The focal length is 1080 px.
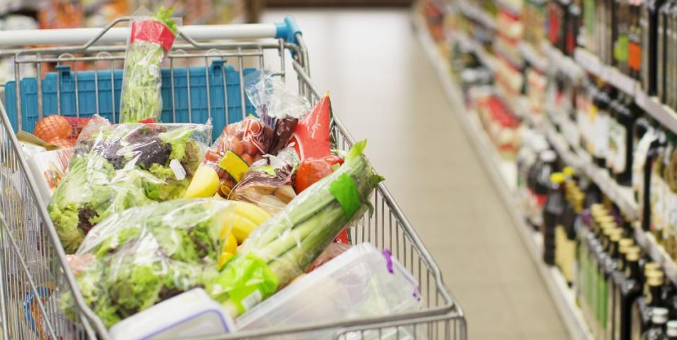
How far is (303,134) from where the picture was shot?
1.97 m

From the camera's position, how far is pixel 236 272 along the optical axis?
158 cm

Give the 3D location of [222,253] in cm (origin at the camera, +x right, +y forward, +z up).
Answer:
(-18, 172, -13)

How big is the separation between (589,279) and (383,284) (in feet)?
8.32

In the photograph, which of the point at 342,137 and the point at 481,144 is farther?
the point at 481,144

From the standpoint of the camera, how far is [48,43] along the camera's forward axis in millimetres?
2378

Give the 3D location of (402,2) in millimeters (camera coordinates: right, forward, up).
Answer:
(1081, 18426, 2848)

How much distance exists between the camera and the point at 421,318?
1.48 m

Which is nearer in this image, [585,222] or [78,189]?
[78,189]

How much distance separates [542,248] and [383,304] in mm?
3547

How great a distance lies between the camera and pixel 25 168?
1724 millimetres

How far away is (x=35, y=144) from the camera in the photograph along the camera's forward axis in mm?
2099

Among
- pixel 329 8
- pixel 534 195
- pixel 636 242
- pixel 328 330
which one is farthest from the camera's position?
pixel 329 8

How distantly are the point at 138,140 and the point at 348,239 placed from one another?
0.42 m

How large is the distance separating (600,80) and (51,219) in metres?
3.11

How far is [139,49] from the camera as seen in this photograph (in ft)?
7.28

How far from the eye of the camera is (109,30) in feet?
7.78

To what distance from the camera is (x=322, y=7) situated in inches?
722

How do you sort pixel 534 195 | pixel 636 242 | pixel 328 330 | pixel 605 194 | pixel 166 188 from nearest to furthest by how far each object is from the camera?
pixel 328 330 < pixel 166 188 < pixel 636 242 < pixel 605 194 < pixel 534 195

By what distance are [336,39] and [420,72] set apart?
2.97 metres

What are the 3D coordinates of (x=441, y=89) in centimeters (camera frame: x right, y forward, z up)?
(97, 1023, 75)

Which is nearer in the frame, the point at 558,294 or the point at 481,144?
the point at 558,294

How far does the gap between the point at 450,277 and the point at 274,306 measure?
3.45 metres
